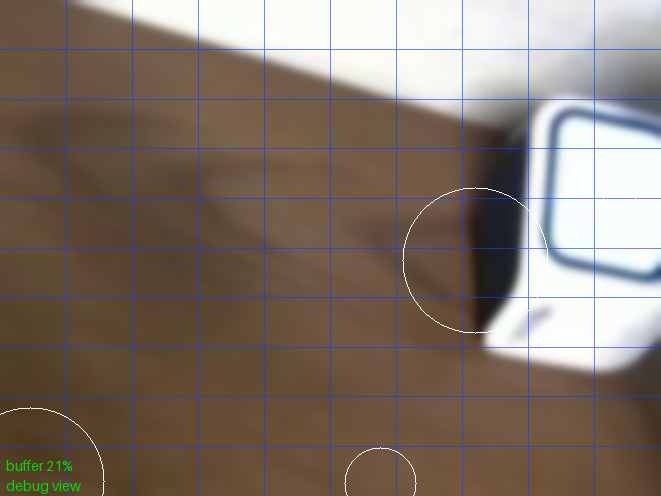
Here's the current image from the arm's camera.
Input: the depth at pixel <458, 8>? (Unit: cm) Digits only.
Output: 60.5
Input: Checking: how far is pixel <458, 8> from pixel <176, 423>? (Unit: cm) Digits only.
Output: 27.8
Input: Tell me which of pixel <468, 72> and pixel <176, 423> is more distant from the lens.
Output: pixel <468, 72>
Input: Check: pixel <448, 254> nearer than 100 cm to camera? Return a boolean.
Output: True
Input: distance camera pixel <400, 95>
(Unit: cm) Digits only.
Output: 66.5
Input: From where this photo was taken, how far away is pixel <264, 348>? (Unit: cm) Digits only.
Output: 54.3
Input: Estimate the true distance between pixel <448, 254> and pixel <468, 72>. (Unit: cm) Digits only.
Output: 11.1
